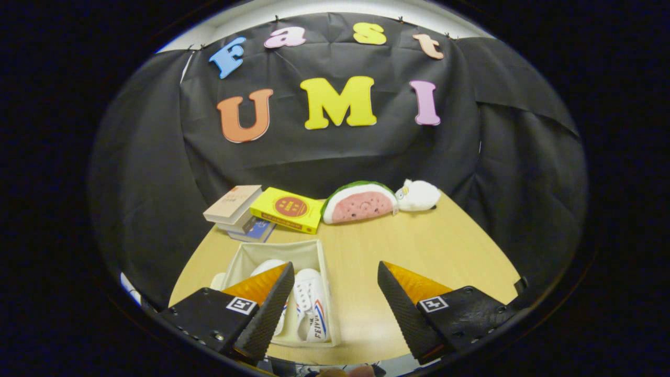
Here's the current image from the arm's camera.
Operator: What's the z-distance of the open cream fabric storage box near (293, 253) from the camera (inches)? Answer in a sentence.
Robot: From the lens, the open cream fabric storage box near (293, 253) is about 13.1 in away.
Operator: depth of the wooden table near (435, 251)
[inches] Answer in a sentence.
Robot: The wooden table near (435, 251) lies at roughly 16.8 in from the camera.
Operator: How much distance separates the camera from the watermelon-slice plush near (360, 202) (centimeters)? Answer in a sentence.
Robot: From the viewpoint of this photo, the watermelon-slice plush near (360, 202) is 59.4 cm away.
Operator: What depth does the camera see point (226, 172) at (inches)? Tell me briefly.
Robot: Point (226, 172) is at a depth of 31.9 in.
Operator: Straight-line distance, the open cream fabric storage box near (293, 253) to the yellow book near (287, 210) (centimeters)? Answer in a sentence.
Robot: The segment joining the open cream fabric storage box near (293, 253) and the yellow book near (287, 210) has a length of 29.1 cm.
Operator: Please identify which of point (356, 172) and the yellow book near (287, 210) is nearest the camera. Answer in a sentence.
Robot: When point (356, 172) and the yellow book near (287, 210) are compared by distance to the camera, the closer is the yellow book near (287, 210).
